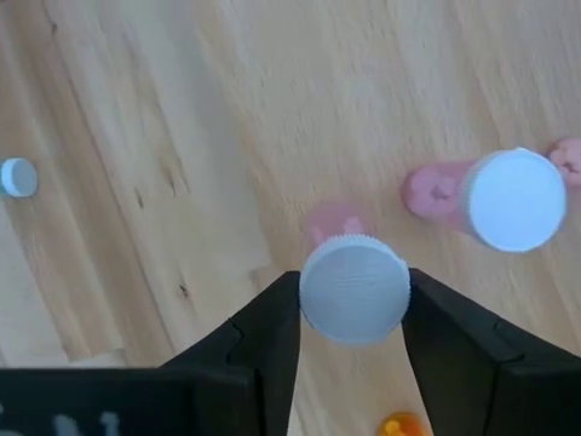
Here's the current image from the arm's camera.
[request] is the white cap near (355, 276) thinner than 4.9 centimetres across
[reply] Yes
[request] distance from camera to the white cap near (355, 276) (centimeters)? Round it.
[reply] Around 9 centimetres
